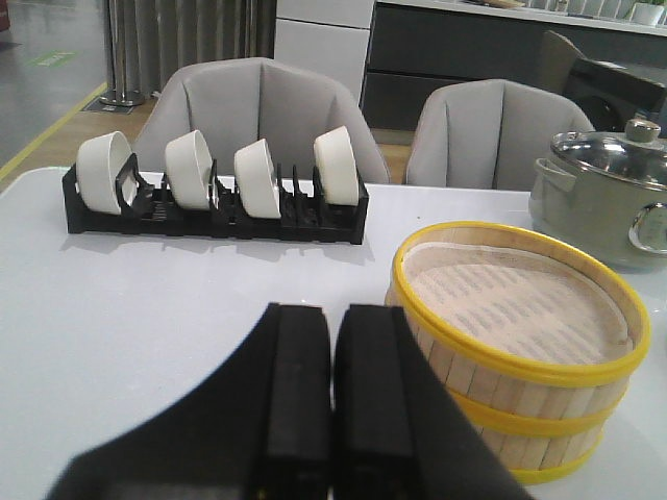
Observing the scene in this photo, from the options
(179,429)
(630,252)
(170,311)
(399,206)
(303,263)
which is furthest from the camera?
(399,206)

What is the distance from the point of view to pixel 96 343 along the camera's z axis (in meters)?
0.51

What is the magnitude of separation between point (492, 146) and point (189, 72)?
66.1cm

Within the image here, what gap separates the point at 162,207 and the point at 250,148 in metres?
0.16

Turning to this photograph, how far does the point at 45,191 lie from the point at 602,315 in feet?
2.51

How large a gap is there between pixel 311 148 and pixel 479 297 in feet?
2.02

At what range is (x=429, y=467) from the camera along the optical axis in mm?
68

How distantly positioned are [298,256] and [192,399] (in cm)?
62.5

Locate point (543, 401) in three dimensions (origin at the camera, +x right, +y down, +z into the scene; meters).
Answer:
(0.152, 0.127, 0.374)

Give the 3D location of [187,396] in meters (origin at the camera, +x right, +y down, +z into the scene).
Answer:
(-0.022, 0.026, 0.078)

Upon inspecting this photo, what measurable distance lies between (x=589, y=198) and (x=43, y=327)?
0.71 m

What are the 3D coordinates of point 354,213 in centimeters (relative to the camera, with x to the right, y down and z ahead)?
(3.0, -2.0, 73.8)

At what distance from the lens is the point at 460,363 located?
38.7cm

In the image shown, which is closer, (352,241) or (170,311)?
(170,311)

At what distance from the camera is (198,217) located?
718 mm

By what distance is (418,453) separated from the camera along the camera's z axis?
0.07 meters

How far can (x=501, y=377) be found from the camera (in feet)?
1.22

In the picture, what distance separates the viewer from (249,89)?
1.03m

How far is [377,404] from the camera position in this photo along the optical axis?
8.1 cm

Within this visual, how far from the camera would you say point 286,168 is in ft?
3.43

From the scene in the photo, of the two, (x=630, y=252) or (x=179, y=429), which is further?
(x=630, y=252)

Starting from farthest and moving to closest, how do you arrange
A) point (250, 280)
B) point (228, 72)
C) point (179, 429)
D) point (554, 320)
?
point (228, 72)
point (250, 280)
point (554, 320)
point (179, 429)

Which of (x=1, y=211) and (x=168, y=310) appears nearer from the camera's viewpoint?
(x=168, y=310)
